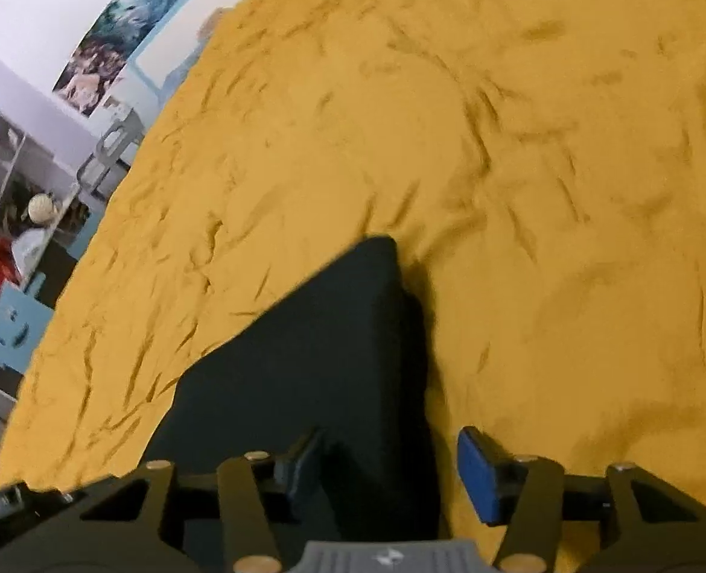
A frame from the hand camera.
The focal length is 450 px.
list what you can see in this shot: A yellow bedspread, a folded dark cloth, the gripper's fingers, pictures on the wall, and some cluttered shelves or furniture at the left.
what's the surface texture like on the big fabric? It's wrinkled and creased all over, with no printed pattern.
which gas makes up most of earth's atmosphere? nitrogen
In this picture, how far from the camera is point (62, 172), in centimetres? 191.0
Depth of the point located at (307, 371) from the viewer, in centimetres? 18.7
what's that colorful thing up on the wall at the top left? a poster or picture
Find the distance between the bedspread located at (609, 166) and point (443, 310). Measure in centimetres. 10.5
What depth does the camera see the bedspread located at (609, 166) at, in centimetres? 18.2
